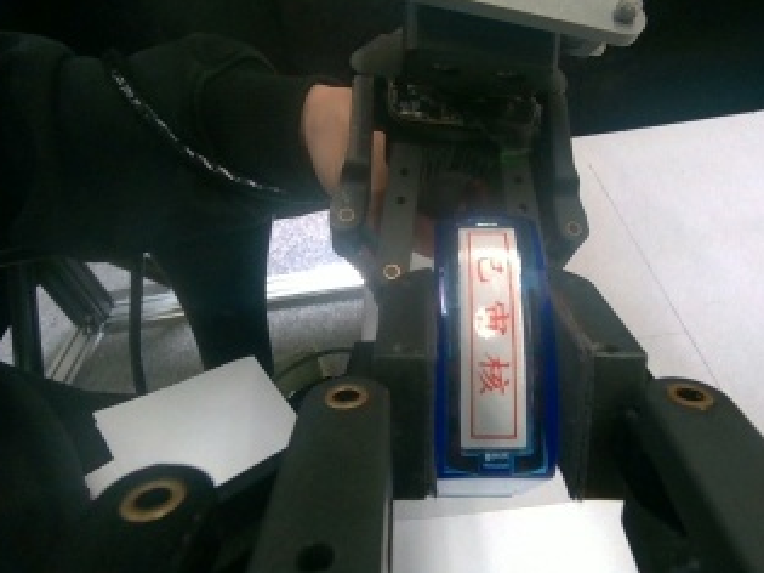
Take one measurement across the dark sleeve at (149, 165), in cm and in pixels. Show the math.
Physical size: about 10.9 cm
Opposite edges: (149, 49), (149, 248)
Size in the image = 248 - 49 = 199 px
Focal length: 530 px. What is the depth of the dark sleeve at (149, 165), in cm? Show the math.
Distance = focal length * physical size / size in the image = 530 * 10.9 / 199 = 29.0 cm
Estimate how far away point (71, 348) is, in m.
1.307
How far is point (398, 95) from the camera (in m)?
0.166
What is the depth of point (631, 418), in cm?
7.3
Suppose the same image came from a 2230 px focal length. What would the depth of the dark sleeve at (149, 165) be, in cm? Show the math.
Distance = focal length * physical size / size in the image = 2230 * 10.9 / 199 = 122.1 cm
